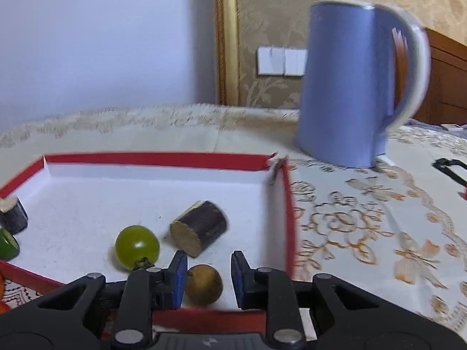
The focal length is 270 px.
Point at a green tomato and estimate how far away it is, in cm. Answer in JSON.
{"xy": [136, 244], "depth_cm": 18.3}
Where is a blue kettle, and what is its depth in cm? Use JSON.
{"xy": [349, 112], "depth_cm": 30.1}
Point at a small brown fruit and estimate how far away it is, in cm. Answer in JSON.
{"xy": [203, 290], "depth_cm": 13.9}
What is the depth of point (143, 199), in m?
0.28
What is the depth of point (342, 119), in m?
0.31
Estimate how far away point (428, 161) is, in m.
0.34
